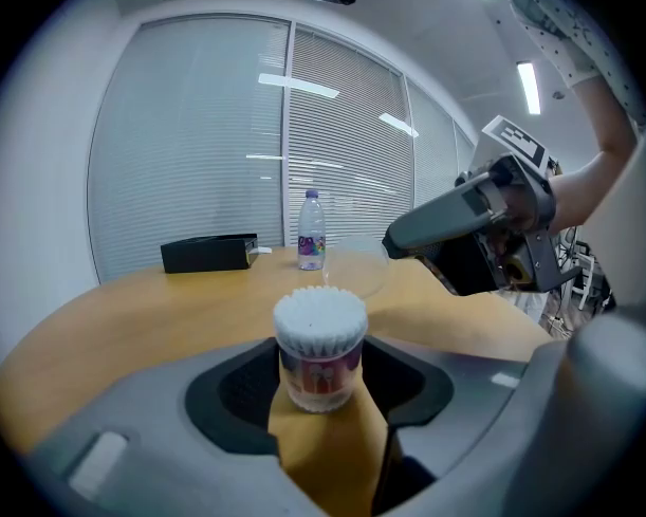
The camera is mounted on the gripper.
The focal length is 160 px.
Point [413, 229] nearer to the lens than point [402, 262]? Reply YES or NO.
YES
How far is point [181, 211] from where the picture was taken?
57.4 cm
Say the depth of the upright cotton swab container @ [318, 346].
6.4 cm
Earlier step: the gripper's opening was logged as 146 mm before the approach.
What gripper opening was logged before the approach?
The logged gripper opening was 146 mm.
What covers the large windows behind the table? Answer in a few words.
Horizontal blinds
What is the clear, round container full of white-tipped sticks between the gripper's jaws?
It is a container of cotton swabs.
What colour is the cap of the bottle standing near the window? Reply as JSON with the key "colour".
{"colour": "purple"}
